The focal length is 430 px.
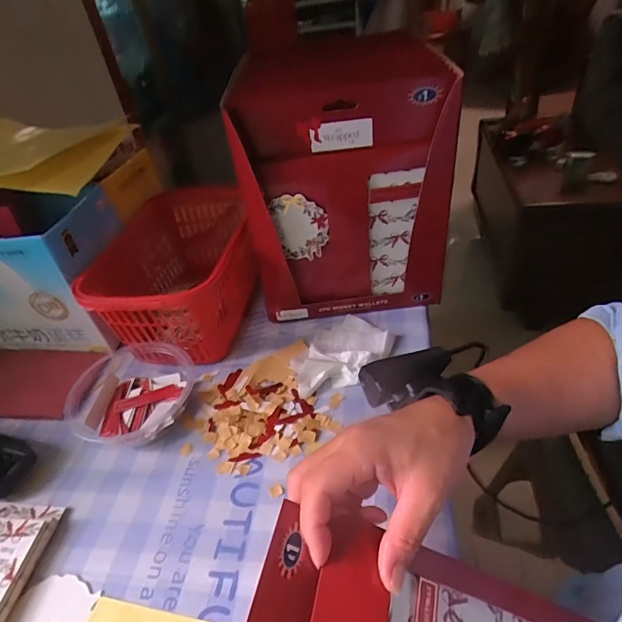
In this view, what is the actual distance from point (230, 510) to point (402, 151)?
34.6 centimetres

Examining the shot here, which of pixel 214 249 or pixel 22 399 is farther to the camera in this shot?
pixel 214 249

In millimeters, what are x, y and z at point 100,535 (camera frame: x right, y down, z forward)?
(-167, 178, 344)

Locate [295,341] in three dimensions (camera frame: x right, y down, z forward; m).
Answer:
(-0.017, 0.034, 0.486)

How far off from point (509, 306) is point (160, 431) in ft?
4.718

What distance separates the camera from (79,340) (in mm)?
495

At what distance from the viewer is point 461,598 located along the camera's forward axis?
26.5 cm

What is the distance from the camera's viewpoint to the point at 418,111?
1.240 ft

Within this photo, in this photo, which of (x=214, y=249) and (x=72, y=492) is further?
(x=214, y=249)

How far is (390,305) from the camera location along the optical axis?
49.6cm

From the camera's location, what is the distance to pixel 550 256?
148.0 cm

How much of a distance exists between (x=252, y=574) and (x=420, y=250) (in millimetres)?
342

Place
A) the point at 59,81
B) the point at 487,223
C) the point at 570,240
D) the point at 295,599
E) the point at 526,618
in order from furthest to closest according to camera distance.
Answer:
the point at 487,223, the point at 570,240, the point at 59,81, the point at 526,618, the point at 295,599

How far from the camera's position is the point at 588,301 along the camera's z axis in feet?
4.772

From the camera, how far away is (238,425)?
0.400 meters

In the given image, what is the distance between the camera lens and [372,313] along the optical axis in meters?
0.505

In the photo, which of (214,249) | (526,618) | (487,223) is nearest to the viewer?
(526,618)

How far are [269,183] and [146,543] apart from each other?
31.5cm

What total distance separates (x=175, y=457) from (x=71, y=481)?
0.296 ft

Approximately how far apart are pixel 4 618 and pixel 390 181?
0.450 meters

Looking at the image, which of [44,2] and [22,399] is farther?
[44,2]

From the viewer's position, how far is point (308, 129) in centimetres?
37.6

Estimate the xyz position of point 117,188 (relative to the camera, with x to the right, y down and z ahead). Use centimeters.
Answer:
(-22.7, -14.4, 50.8)
